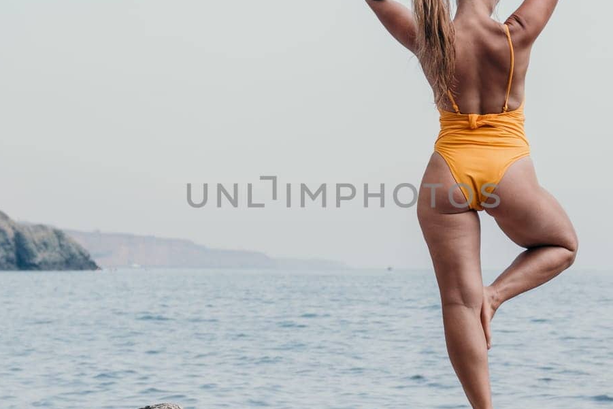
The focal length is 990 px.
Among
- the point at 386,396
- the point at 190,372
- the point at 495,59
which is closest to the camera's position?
the point at 495,59

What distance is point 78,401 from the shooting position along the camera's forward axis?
49.3 feet

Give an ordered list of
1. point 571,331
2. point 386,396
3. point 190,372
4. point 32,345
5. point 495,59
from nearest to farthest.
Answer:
point 495,59, point 386,396, point 190,372, point 32,345, point 571,331

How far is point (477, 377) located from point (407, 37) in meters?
1.86

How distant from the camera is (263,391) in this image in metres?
15.6

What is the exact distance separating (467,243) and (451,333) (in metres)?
0.48

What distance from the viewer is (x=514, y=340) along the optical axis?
87.8ft

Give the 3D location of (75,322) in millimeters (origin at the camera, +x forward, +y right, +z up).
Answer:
(34032, -7809, -3987)

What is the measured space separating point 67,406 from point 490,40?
11.2 m

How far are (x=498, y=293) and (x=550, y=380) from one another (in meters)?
12.9

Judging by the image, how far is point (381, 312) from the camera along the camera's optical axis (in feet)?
129

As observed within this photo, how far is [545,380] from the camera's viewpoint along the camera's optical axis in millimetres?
17544

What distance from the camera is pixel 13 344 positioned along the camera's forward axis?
83.7 ft

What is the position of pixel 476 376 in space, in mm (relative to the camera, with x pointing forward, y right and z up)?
(5144, 884, -894)

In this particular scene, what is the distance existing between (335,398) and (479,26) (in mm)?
10518

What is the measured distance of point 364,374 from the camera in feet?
58.5

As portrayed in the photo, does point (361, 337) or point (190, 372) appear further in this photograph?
point (361, 337)

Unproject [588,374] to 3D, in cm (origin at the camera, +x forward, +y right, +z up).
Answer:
(1820, 521, -314)

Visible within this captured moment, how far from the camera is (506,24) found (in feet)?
16.6

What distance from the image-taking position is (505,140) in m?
5.14

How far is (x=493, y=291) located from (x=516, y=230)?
0.35m

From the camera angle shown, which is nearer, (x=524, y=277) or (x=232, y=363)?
(x=524, y=277)
